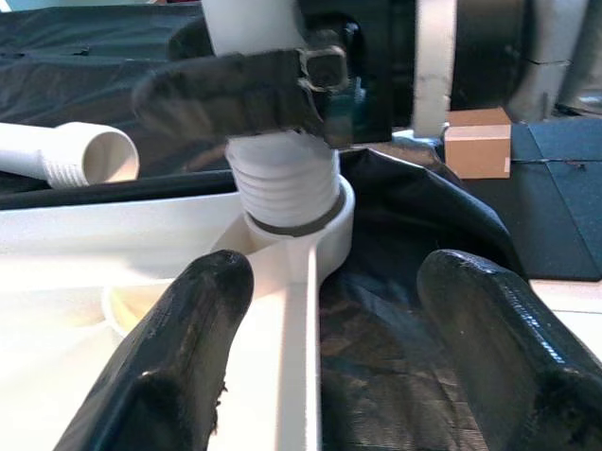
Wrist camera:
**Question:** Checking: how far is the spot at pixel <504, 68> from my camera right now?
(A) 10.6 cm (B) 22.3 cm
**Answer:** (A) 10.6 cm

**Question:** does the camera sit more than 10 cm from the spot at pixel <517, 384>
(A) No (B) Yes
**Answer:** (A) No

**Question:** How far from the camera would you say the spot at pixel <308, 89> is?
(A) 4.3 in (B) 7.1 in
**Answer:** (A) 4.3 in

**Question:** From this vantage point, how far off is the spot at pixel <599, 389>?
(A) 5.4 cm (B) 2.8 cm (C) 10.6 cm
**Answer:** (A) 5.4 cm

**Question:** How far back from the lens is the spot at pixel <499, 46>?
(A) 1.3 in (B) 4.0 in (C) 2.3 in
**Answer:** (B) 4.0 in

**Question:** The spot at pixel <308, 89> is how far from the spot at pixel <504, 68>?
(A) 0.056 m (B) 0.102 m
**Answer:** (A) 0.056 m

